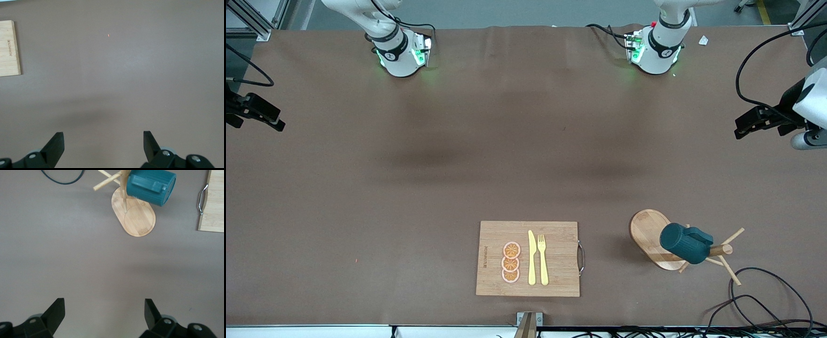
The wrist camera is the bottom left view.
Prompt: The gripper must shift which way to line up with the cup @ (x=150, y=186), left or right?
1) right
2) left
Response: 1)

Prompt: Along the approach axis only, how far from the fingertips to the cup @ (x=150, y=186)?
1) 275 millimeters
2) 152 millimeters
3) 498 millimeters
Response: 2)

